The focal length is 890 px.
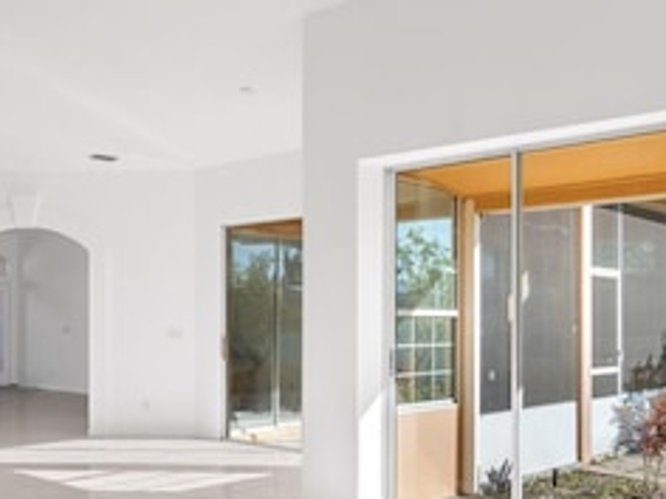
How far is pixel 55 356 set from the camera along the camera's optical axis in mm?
14699

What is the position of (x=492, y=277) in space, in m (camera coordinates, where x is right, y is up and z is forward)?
(0.96, -0.20, 5.95)

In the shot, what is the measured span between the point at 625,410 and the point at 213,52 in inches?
148

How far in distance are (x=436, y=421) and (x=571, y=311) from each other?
1157mm

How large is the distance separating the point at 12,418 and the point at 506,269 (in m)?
7.23

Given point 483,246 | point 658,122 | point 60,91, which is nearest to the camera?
point 658,122

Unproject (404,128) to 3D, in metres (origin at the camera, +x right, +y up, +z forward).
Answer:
(0.39, 0.72, 5.68)

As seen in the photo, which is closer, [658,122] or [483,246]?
[658,122]

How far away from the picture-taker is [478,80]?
5.42 meters

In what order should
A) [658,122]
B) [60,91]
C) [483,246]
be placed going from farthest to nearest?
1. [60,91]
2. [483,246]
3. [658,122]

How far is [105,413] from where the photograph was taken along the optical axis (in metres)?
9.60

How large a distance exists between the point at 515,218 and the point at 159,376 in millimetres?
5226

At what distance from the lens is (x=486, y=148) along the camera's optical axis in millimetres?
5598

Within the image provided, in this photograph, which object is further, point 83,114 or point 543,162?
point 83,114

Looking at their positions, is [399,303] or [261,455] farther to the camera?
[261,455]

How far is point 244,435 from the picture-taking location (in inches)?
382

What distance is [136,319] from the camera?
976cm

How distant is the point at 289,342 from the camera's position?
32.4 ft

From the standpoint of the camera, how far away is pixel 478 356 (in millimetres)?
5976

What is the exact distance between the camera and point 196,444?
921 centimetres

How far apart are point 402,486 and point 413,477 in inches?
4.3

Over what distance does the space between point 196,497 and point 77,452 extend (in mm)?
2432

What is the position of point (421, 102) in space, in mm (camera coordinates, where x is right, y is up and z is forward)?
(483, 855, 5626)
